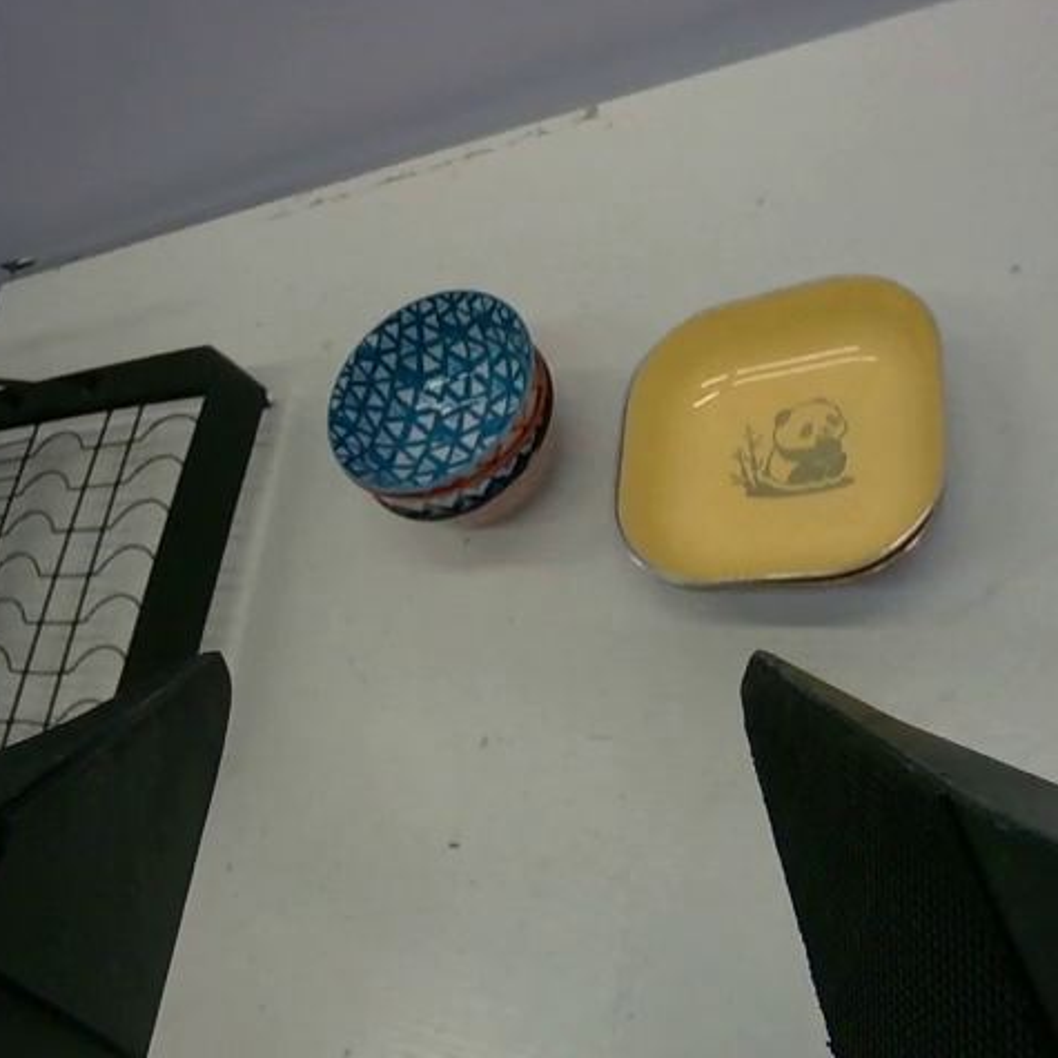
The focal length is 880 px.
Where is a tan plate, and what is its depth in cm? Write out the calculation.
Position in the image: (785, 422)
Edges: (625, 438), (943, 423)
Size in pixels = √((943 − 625)² + (438 − 423)²) = 318 px
True size ≈ 14.1 cm
Distance from the camera = focal length × true size / size in pixels = 880 × 14.1 / 318 = 39.0 cm
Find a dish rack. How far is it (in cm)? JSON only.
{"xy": [21, 562], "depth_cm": 65.9}
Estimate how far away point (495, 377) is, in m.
0.478
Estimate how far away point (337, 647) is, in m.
0.514
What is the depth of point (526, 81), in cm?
61.6
